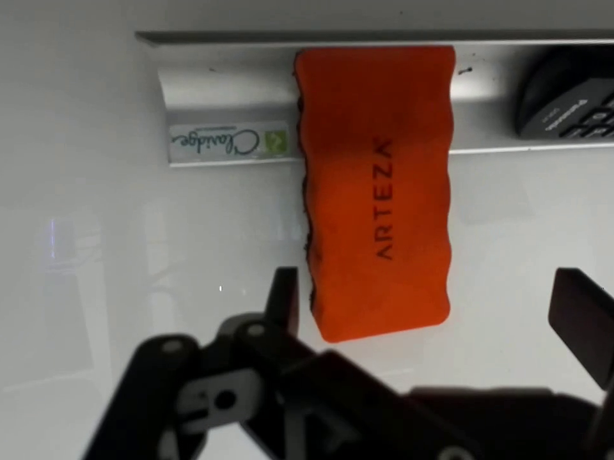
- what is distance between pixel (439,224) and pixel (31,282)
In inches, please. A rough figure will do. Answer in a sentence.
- The direct distance between pixel (439,224) and pixel (31,282) works out to 7 inches.
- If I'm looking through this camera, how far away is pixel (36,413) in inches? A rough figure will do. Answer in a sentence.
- In camera coordinates, pixel (36,413) has a depth of 10 inches.
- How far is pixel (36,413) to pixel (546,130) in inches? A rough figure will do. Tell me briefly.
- Straight-line distance, pixel (36,413) to pixel (546,130): 11 inches.
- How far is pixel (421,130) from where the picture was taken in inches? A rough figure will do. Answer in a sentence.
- The distance between the lens and pixel (421,130) is 7 inches.
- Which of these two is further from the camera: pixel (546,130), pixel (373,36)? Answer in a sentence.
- Between pixel (546,130) and pixel (373,36), the one lying at greater depth is pixel (546,130).
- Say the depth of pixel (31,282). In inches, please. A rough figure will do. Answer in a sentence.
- Looking through the camera, pixel (31,282) is about 9 inches away.
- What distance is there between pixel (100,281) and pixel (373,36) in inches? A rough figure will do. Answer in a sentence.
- The vector from pixel (100,281) to pixel (373,36) has a length of 7 inches.
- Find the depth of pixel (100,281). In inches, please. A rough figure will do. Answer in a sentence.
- Along the camera's viewing axis, pixel (100,281) is 9 inches out.
